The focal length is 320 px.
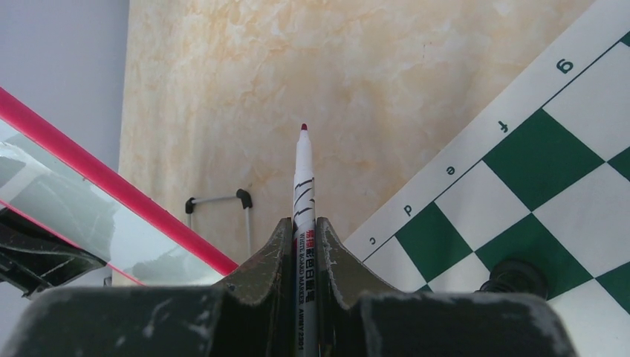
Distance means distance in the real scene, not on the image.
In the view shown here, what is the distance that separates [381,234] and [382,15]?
0.154 m

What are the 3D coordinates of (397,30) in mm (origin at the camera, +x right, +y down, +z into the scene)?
(56, -102, 217)

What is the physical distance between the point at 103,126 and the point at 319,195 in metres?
0.716

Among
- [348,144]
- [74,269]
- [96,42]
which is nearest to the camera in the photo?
[348,144]

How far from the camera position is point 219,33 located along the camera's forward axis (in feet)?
1.300

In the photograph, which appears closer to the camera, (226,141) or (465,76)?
(465,76)

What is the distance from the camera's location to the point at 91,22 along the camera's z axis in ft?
2.265

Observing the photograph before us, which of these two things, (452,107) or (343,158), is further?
(343,158)

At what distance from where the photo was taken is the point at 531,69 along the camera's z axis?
16.0cm

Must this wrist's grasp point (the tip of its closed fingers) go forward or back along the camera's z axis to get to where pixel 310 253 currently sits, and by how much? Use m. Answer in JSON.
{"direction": "back", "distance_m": 0.035}

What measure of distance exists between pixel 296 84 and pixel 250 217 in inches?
5.81

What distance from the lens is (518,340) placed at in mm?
31

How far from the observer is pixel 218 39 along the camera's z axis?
0.398 metres

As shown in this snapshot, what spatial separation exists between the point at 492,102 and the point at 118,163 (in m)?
0.864

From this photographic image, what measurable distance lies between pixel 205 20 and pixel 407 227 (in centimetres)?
38.5

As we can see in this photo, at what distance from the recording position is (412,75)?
0.686 ft

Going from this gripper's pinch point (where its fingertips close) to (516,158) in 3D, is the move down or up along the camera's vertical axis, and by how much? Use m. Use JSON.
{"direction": "up", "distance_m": 0.032}

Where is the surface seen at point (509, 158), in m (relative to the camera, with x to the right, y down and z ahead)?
(0.102, -0.012, 0.168)

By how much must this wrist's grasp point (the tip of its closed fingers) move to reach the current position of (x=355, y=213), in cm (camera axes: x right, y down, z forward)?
(3.4, 0.4, 9.4)

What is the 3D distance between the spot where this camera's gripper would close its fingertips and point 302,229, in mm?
26

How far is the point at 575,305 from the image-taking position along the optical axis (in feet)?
0.484

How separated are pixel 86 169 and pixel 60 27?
69.5 centimetres

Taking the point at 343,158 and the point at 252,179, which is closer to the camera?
the point at 343,158

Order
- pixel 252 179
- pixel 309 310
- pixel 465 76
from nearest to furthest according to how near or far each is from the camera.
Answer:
pixel 309 310, pixel 465 76, pixel 252 179

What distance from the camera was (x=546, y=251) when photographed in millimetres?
156

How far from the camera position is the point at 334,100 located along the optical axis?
25.8cm

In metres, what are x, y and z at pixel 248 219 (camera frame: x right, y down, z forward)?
(-0.072, 0.042, 0.347)
